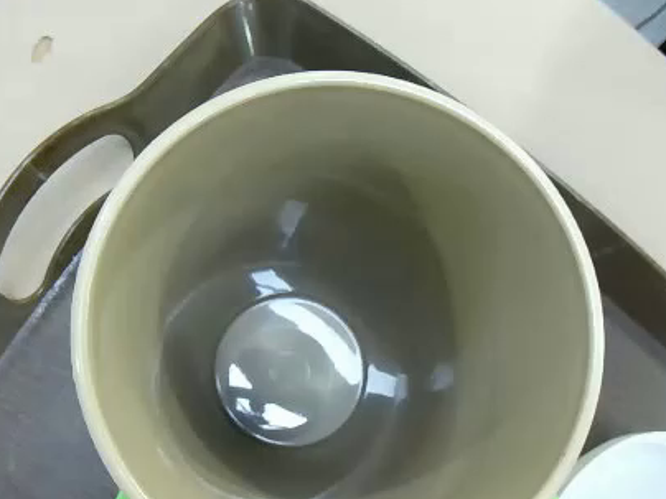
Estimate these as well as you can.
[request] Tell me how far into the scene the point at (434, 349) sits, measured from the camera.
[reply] About 15 centimetres.
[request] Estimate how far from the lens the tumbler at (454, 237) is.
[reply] About 13 centimetres.
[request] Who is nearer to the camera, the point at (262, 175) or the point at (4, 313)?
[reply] The point at (262, 175).
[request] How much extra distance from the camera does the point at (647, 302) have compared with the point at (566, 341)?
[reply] About 17 centimetres.
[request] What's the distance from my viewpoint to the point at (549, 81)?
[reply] About 30 centimetres.
